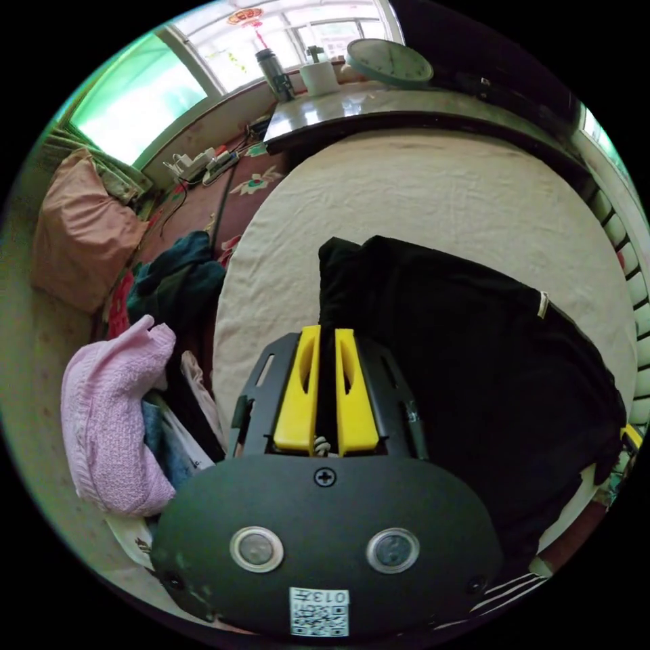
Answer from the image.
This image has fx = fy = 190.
**Question:** Estimate the real-world distance between the surface at (340, 223) and the surface at (191, 470). A rough figure will do.
**Answer:** They're about 476 mm apart.

**Question:** Give me the depth of the surface at (229, 240). A rough figure will do.
**Answer:** 467 mm from the camera.

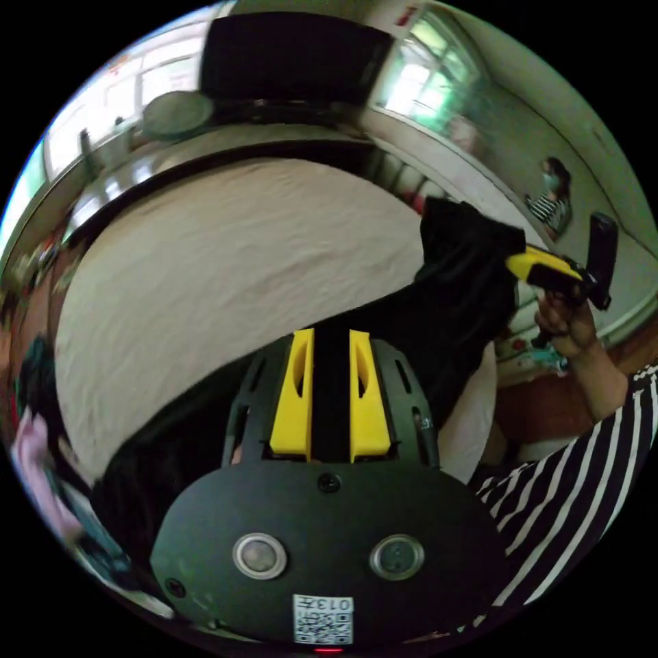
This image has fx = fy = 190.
**Question:** Estimate the real-world distance between the surface at (463, 407) and the surface at (407, 201). A rough figure will do.
**Answer:** They're about 1153 mm apart.

**Question:** Give me the depth of the surface at (407, 201). A rough figure will do.
**Answer:** 960 mm from the camera.

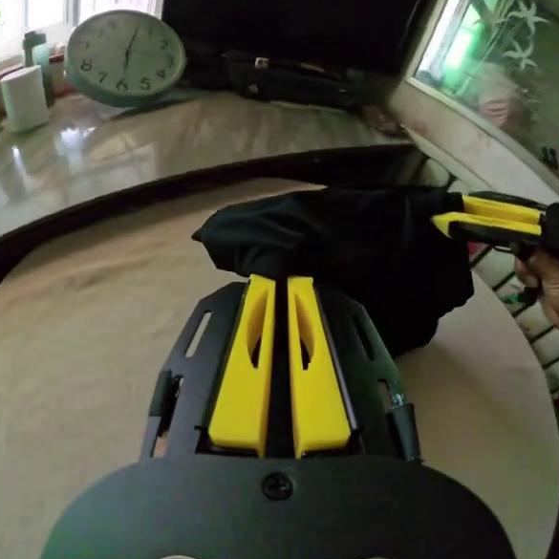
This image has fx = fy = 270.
**Question:** Estimate the real-world distance between the surface at (155, 294) and the surface at (180, 474). A rough figure will do.
**Answer:** They're about 453 mm apart.

**Question:** Give me the depth of the surface at (180, 474). A rough figure will do.
**Answer:** 47 mm from the camera.

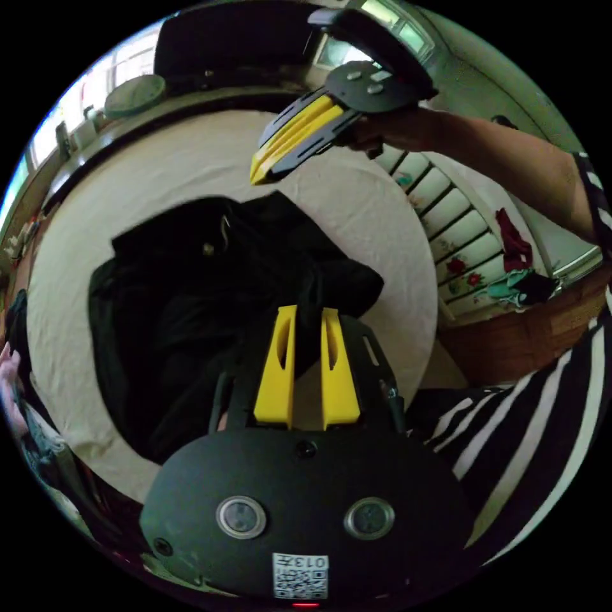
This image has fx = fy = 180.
**Question:** Estimate the real-world distance between the surface at (307, 182) and the surface at (370, 224). A rough figure will do.
**Answer:** They're about 175 mm apart.

**Question:** Give me the depth of the surface at (381, 208). A rough figure will do.
**Answer:** 394 mm from the camera.

